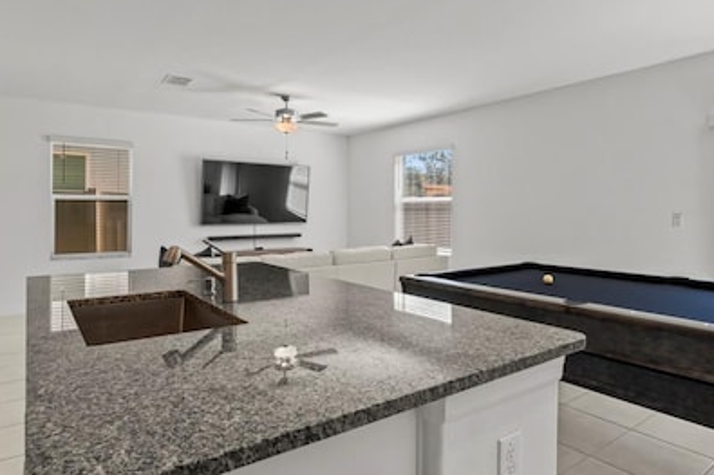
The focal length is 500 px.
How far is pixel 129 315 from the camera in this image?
1998 millimetres

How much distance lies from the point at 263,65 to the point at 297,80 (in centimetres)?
50

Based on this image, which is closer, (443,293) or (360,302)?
(360,302)

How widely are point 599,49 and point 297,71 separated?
2568 mm

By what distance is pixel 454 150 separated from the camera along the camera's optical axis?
6.20 metres

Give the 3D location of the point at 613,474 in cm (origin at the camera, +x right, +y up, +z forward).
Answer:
(122, -111, 227)

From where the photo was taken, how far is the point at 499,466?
106 cm

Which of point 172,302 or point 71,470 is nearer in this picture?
point 71,470

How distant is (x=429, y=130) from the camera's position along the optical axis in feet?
21.7

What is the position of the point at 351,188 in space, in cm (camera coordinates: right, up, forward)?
(-5, 81, 823)

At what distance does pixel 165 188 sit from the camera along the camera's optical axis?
6.74 m

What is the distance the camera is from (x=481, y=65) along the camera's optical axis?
13.7 ft

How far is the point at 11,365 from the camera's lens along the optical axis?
4156 mm

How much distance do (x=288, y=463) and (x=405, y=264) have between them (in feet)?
14.1

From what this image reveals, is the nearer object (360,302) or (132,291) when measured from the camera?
(360,302)

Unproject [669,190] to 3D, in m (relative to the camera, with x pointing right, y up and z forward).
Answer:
(2.67, 0.40, 3.95)

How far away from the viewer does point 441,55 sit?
155 inches

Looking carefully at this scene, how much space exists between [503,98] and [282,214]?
12.1ft

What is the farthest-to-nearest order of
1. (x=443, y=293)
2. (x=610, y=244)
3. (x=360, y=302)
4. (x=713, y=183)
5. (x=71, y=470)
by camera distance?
(x=610, y=244) > (x=713, y=183) > (x=443, y=293) > (x=360, y=302) > (x=71, y=470)

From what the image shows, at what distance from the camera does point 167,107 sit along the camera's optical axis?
6.21 metres

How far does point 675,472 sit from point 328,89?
14.1 ft

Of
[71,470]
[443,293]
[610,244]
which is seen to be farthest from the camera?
[610,244]

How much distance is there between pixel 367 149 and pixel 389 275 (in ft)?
11.1
